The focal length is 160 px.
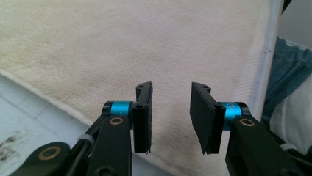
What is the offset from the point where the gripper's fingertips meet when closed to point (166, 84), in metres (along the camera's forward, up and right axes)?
(0.047, 0.012, 0.001)

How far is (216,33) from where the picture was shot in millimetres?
204

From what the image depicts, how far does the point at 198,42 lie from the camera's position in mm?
194

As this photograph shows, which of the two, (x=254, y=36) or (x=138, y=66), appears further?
(x=254, y=36)

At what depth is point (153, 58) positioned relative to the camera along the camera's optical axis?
17.8cm

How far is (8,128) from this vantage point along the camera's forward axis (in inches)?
5.17

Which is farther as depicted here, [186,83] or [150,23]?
[150,23]

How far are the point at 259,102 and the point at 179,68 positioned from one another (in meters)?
0.09

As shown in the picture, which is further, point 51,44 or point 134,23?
point 134,23

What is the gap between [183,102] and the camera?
15.0 cm

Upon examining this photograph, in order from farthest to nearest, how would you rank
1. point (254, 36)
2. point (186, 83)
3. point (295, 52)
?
point (295, 52)
point (254, 36)
point (186, 83)

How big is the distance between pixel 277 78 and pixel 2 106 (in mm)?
381

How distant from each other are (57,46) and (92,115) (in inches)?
3.94

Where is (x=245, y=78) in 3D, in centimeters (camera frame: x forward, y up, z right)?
(16.7, 1.0, 9.4)

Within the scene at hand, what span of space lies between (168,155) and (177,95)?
0.182 ft

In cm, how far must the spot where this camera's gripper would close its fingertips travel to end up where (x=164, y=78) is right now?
5.3

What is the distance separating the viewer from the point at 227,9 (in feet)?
0.77

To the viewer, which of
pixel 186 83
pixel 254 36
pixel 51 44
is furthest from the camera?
pixel 254 36

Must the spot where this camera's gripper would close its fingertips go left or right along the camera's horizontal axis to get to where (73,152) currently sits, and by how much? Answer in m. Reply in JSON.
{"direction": "left", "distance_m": 0.040}

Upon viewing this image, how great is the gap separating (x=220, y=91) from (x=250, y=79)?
0.04 meters

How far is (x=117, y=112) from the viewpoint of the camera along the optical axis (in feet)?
0.27

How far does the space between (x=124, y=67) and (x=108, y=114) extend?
0.10 m

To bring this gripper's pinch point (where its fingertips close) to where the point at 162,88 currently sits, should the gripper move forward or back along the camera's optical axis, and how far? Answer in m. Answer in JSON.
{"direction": "forward", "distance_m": 0.044}

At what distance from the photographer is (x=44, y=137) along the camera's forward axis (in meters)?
0.13

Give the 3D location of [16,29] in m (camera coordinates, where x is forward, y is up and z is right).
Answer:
(0.193, 0.071, -0.170)

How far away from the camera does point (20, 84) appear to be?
0.15 m

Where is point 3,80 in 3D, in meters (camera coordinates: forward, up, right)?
(0.155, 0.007, -0.149)
